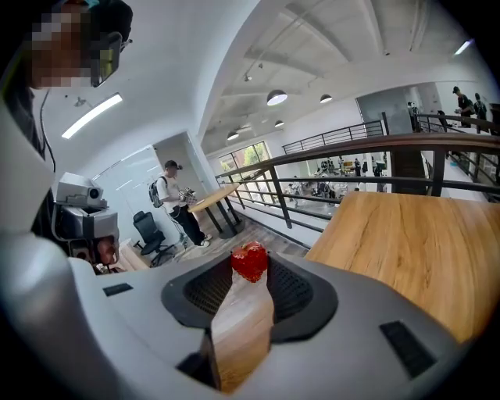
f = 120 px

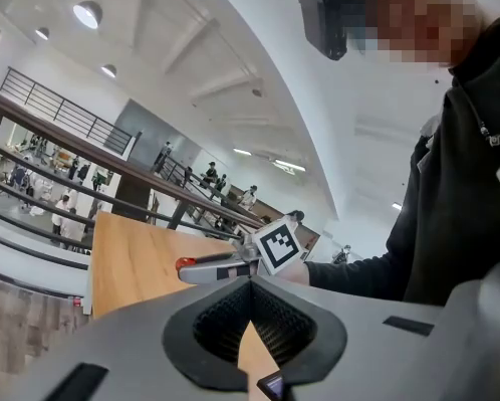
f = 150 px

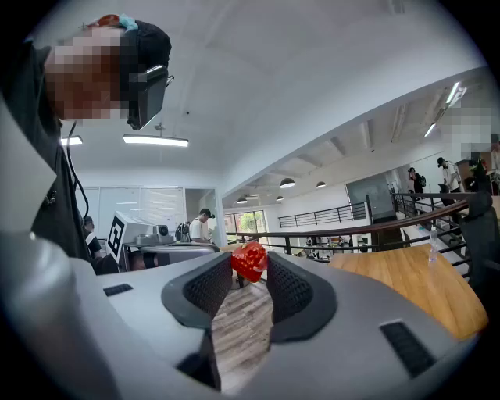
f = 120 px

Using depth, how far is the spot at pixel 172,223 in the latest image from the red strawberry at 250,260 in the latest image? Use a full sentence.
The straight-line distance between the spot at pixel 172,223 in the latest image and the red strawberry at 250,260 in the latest image is 2.24 m.
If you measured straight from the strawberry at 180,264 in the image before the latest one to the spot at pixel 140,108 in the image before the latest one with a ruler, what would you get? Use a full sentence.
The segment joining the strawberry at 180,264 in the image before the latest one and the spot at pixel 140,108 in the image before the latest one has a length of 4.41 m.
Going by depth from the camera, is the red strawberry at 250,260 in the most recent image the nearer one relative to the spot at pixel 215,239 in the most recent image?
Yes
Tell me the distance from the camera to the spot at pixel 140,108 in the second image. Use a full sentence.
In camera coordinates, the spot at pixel 140,108 in the second image has a depth of 2.94 m.
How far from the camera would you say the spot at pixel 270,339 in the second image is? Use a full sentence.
The distance between the lens and the spot at pixel 270,339 in the second image is 0.08 m.
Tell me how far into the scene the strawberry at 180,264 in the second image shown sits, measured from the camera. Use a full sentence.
From the lens, the strawberry at 180,264 in the second image shown is about 0.22 m away.
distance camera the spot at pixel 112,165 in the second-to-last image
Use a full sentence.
Looking through the camera, the spot at pixel 112,165 in the second-to-last image is about 0.55 m away.
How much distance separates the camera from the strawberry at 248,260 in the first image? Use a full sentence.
In camera coordinates, the strawberry at 248,260 in the first image has a depth of 0.09 m.
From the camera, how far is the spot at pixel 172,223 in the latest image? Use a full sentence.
The camera sees the spot at pixel 172,223 in the latest image at a depth of 1.86 m.
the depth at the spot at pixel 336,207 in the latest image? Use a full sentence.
The distance from the camera to the spot at pixel 336,207 in the latest image is 3.78 m.
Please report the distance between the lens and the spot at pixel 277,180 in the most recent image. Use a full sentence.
The spot at pixel 277,180 in the most recent image appears at a camera distance of 4.41 m.
